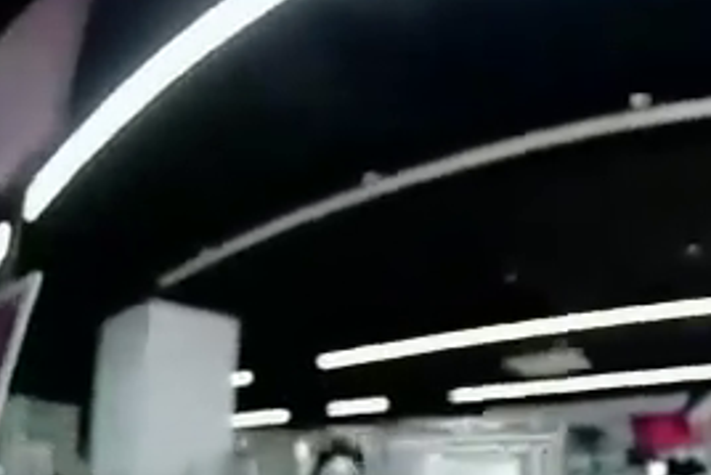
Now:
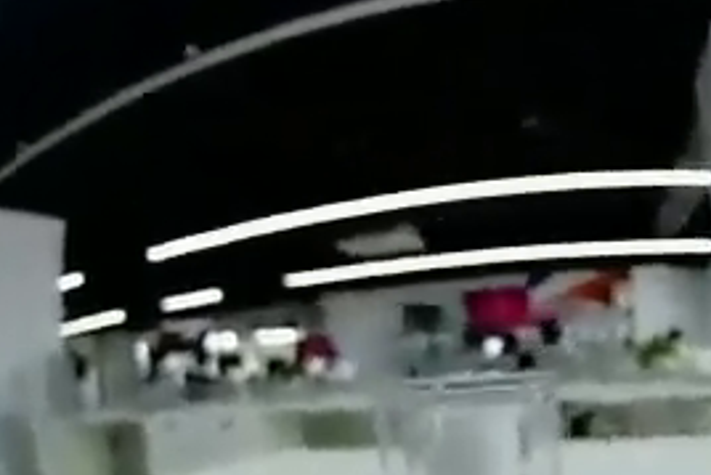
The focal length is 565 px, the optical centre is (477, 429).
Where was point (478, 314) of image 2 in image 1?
[642, 435]
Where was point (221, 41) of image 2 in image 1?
[399, 168]
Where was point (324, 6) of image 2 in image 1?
[491, 137]
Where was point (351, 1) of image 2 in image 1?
[516, 133]
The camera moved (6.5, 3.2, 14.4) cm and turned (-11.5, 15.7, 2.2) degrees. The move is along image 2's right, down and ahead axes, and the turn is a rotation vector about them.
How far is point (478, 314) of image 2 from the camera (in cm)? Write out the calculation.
In image 1: (642, 435)
Lens distortion: small
With the camera's turn undone = (642, 435) rotated by (11.5, -15.7, -2.2) degrees = (482, 318)
Shift in x = 482 - 478 = 4 px, too small to triangulate
Depth ≈ 479.0 cm
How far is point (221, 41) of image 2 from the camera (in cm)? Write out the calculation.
In image 1: (399, 168)
Lens distortion: too large to triangulate
Depth ≈ 219.8 cm
